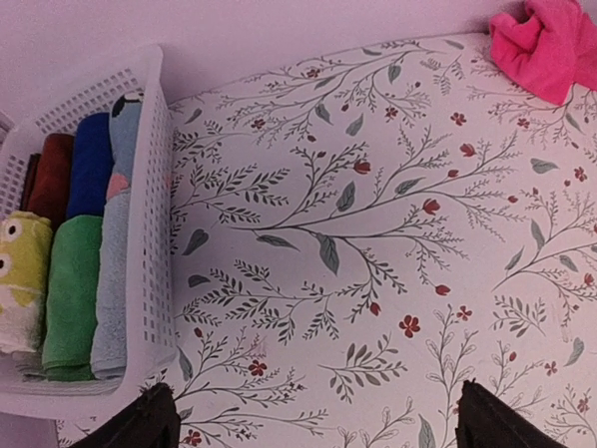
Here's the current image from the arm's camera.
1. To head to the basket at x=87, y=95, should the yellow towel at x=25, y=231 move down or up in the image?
Up
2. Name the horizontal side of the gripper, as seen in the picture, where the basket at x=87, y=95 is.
Left
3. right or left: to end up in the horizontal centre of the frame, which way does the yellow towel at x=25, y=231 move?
Right
